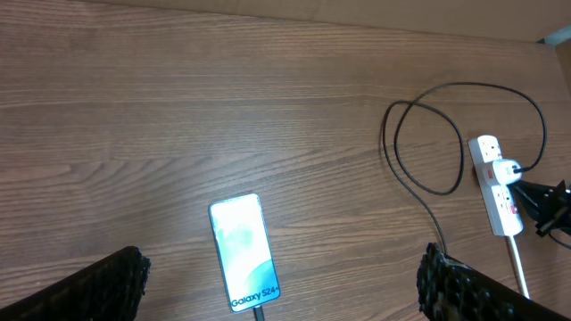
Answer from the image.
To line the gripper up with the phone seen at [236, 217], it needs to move 0.07 m to the left.
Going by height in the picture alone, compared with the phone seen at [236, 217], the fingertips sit lower.
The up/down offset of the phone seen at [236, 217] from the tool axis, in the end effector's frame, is 0.19 m down.
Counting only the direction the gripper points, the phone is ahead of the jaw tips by 0.28 m.
